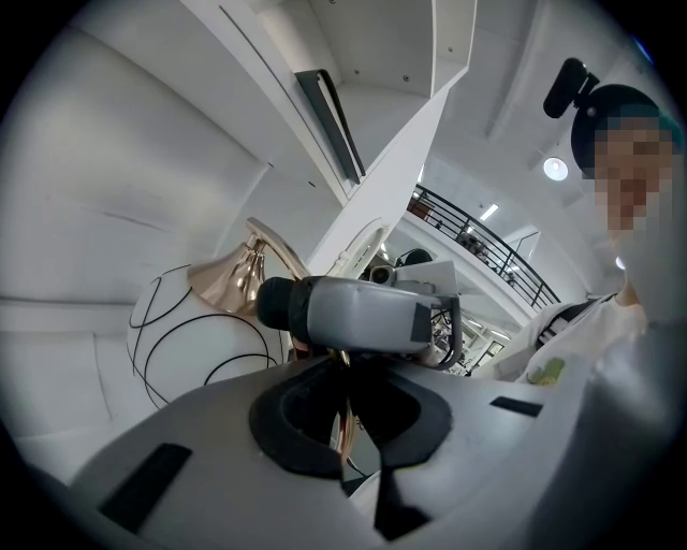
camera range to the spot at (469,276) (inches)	128.1
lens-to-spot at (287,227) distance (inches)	11.6
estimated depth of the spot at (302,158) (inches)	6.5
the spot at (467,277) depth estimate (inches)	128.6
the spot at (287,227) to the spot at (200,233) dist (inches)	8.9
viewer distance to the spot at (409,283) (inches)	5.7
